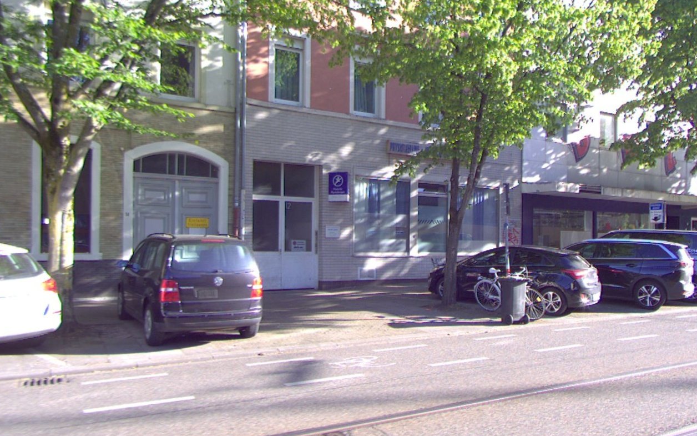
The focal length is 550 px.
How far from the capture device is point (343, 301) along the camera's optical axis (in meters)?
13.2

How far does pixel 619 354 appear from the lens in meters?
7.35

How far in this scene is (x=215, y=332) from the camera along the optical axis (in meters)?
9.24

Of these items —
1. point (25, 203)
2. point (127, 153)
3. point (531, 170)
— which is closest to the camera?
point (25, 203)

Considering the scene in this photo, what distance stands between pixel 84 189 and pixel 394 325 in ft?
26.9

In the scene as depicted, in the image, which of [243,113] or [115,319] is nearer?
[115,319]

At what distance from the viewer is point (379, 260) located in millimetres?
17019

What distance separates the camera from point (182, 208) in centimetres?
1442

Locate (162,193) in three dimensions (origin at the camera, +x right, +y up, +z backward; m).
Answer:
(-4.75, 0.60, -14.18)

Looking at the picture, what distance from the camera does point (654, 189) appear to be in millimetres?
21685

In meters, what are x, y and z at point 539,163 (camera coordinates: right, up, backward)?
(7.27, 2.00, -20.70)

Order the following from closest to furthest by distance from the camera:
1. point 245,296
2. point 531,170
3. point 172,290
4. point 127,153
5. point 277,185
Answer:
point 172,290, point 245,296, point 127,153, point 277,185, point 531,170

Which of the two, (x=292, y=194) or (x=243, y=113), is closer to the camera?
(x=243, y=113)

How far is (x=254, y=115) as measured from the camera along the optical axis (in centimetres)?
1522

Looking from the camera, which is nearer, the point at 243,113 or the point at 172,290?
the point at 172,290

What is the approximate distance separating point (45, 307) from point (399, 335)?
5.40 m

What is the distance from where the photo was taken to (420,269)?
17.8 m

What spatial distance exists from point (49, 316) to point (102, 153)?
6872 mm

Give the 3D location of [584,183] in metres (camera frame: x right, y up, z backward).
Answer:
(8.56, 1.22, -19.62)

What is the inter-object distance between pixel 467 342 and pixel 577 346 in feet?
5.44

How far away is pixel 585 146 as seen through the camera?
72.3ft

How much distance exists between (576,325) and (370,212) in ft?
26.5

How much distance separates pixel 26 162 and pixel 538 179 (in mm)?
15522
